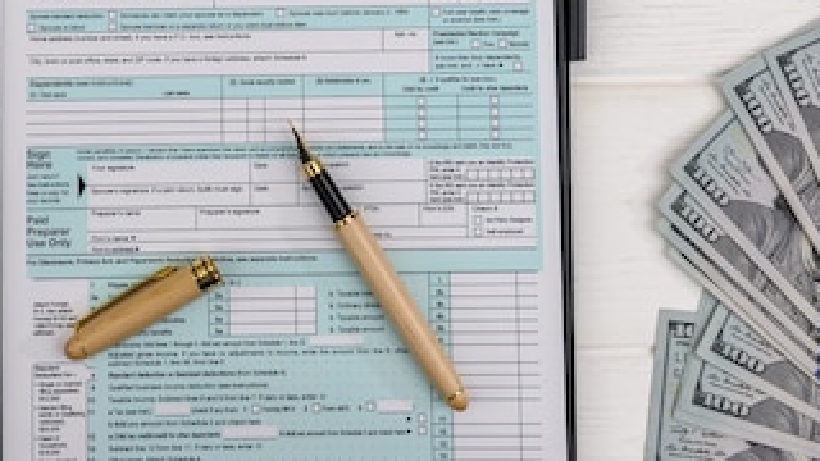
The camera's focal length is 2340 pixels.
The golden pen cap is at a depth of 35.0 inches.
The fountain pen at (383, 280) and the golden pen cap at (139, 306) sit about 3.7 inches from each other.
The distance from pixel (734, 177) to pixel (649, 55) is 2.3 inches.
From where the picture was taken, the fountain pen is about 34.9 inches away.
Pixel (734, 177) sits 35.7 inches from the camera.
